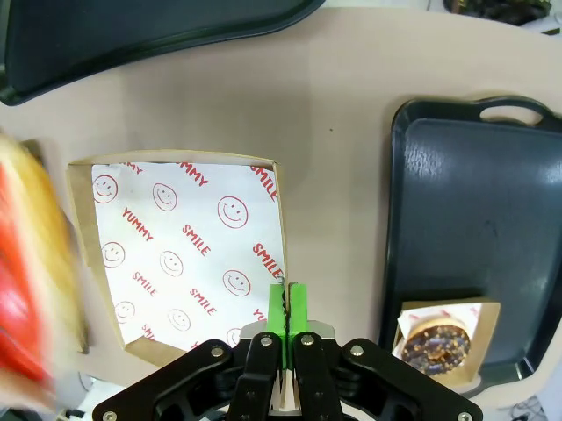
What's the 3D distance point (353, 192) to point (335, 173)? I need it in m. Roughly 0.029 m.
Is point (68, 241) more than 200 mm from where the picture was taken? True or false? true
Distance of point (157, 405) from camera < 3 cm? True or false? false
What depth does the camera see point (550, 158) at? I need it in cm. Its depth is about 27.8 cm.
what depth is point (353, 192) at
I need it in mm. Maybe 335 mm.
